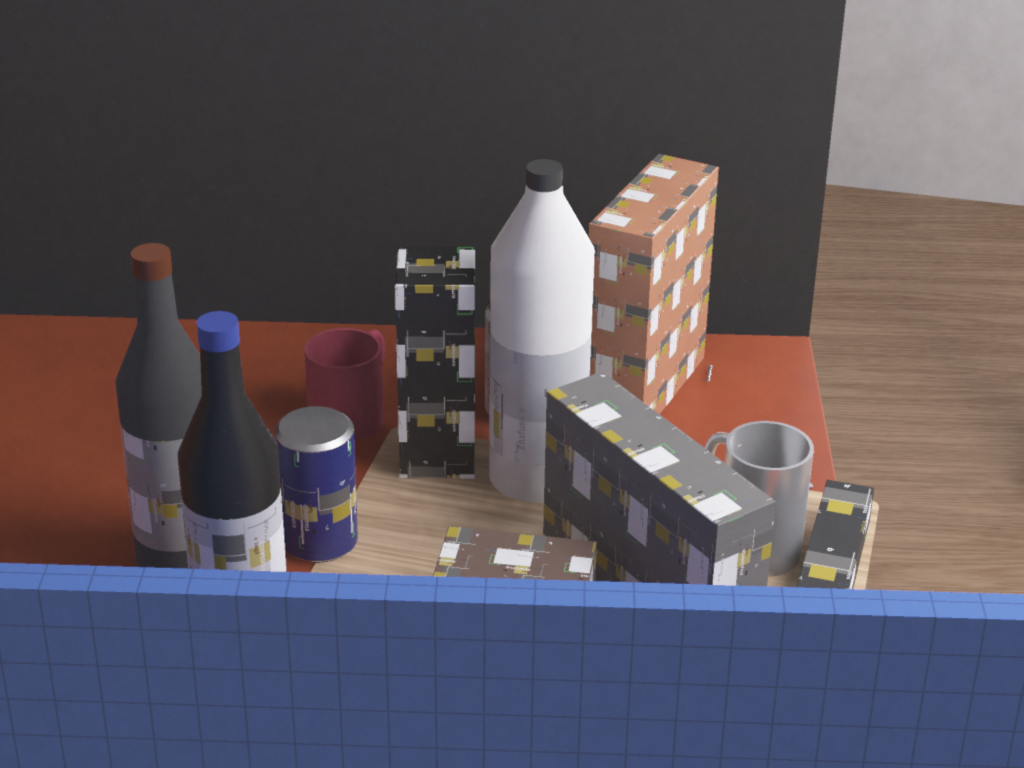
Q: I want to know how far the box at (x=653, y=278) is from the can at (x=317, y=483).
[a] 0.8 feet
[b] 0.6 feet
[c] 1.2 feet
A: c
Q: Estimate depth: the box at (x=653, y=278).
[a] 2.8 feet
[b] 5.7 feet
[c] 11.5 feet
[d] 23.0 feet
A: b
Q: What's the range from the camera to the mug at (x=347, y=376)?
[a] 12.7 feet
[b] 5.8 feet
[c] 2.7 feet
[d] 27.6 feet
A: b
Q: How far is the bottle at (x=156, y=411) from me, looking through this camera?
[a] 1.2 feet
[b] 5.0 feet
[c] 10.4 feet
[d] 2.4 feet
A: b
